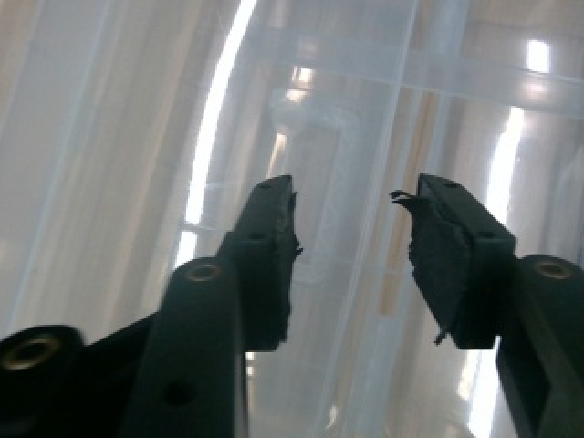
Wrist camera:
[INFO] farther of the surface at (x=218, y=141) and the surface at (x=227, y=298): the surface at (x=218, y=141)
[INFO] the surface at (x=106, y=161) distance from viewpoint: 31.1 cm
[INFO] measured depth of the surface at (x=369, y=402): 26.4 cm
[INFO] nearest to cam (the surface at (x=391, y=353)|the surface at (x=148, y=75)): the surface at (x=391, y=353)
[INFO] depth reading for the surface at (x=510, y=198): 26.1 cm
